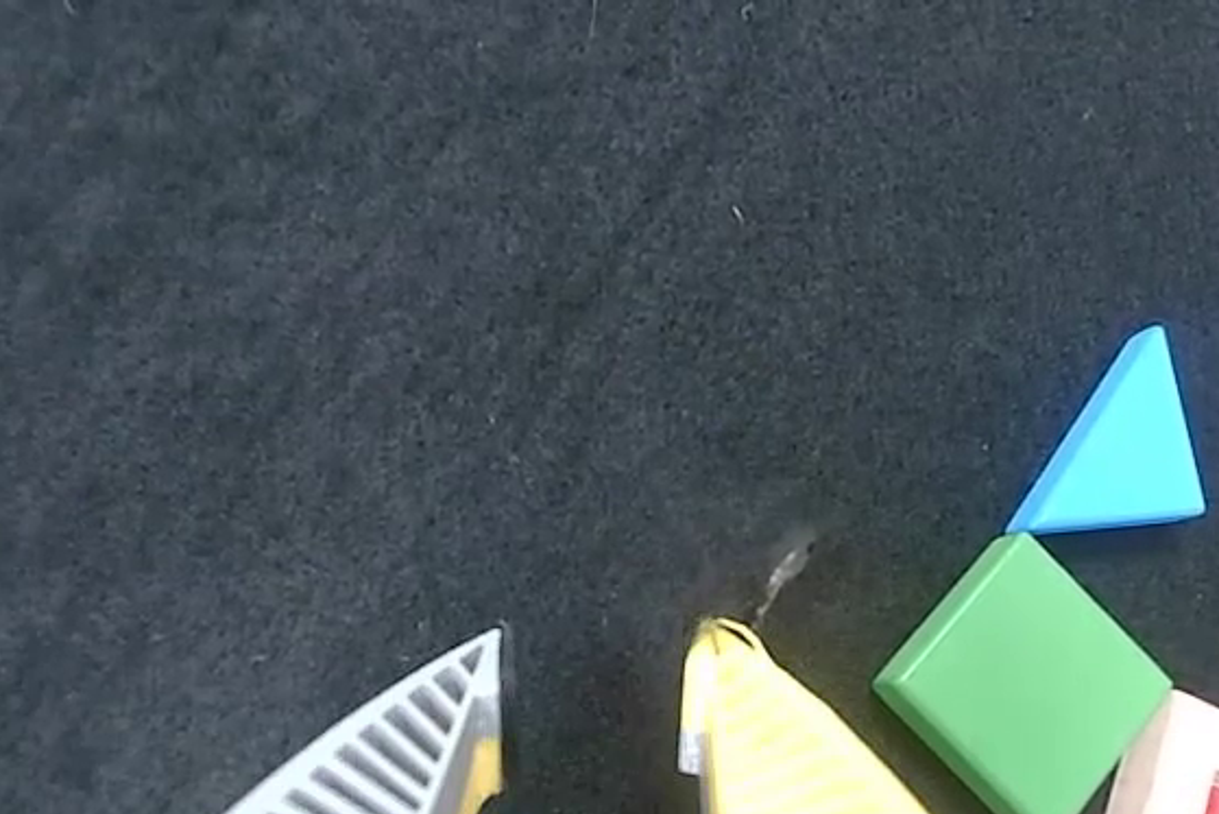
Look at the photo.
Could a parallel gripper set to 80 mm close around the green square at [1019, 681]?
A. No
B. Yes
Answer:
B
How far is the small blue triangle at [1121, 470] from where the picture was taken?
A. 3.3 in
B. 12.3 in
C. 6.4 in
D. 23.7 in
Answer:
C
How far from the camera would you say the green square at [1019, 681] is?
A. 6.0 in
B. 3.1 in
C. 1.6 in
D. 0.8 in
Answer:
A
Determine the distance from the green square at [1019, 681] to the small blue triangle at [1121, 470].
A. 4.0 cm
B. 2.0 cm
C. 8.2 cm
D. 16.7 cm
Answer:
A
